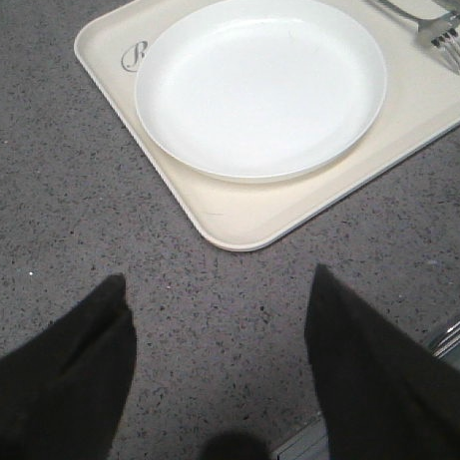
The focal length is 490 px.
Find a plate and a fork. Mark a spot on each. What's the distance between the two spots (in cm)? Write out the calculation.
Plate: at (257, 88), depth ≈ 37.7 cm
Fork: at (437, 31), depth ≈ 36.8 cm
Gap across the image ≈ 13.9 cm
Depth gap = 37.7 − 36.8 = 0.9 cm
Distance = √(gap across the image² + depth gap²) = √(13.9² + 0.9²) = 13.9 cm
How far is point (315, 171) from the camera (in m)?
0.333
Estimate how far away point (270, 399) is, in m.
0.260
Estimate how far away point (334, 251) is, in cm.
30.1
